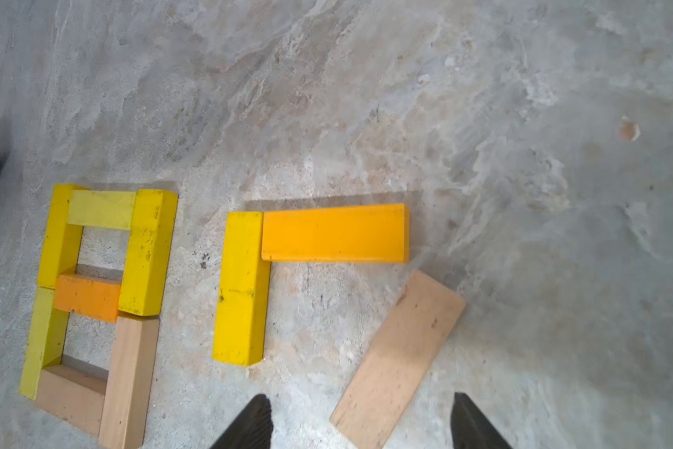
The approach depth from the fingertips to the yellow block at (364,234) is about 3.4 in.
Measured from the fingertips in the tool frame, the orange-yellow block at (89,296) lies 8.9 in to the left, 2.5 in down and 5.4 in forward.
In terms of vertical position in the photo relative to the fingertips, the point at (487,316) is further up.
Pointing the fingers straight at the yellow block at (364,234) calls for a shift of 0.1 in to the right and 0.6 in up.
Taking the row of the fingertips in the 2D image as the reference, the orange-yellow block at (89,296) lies above it.
